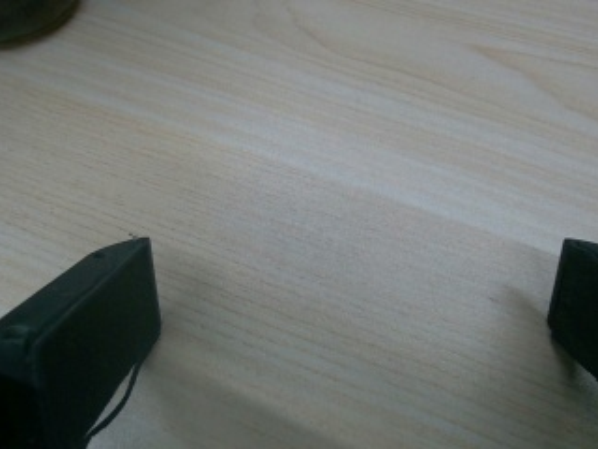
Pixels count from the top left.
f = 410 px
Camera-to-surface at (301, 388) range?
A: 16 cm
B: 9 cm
B
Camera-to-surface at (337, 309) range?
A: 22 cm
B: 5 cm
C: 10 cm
C
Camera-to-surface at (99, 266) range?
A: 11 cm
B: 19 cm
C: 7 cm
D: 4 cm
C
